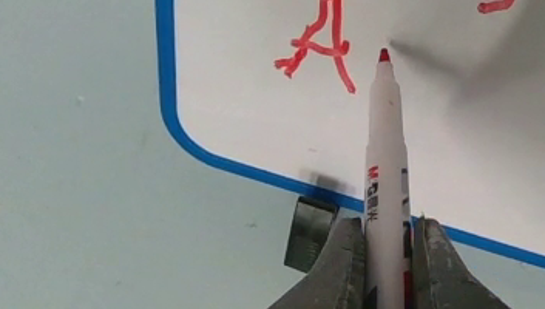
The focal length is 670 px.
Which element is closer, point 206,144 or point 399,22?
point 399,22

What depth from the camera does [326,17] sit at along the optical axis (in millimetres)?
182

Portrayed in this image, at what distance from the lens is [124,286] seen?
25.3 centimetres

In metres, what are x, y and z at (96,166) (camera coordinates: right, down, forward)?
(-0.063, 0.004, 0.261)

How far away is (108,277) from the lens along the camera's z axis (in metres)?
0.255

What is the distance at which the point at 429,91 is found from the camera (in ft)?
0.612

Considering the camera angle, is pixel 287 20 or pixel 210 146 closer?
pixel 287 20

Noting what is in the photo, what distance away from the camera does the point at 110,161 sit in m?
0.260

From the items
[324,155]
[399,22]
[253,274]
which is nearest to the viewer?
[399,22]

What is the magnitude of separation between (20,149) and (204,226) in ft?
0.246

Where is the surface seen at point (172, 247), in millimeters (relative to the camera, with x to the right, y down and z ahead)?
(-35, 34, 252)

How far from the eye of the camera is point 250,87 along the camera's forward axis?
209 millimetres

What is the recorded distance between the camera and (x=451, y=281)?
0.101 m

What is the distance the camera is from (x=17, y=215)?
263 mm

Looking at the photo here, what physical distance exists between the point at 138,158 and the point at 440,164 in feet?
0.377

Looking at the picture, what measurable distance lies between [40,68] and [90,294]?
0.087 m

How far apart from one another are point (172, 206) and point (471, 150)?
0.114 m

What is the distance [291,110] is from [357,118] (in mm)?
21

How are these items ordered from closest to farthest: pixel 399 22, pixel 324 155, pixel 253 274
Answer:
pixel 399 22, pixel 324 155, pixel 253 274

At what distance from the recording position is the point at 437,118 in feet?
0.628

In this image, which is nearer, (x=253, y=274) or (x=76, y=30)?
(x=253, y=274)

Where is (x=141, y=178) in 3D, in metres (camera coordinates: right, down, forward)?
(-0.047, 0.009, 0.257)

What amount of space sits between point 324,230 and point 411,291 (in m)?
0.120
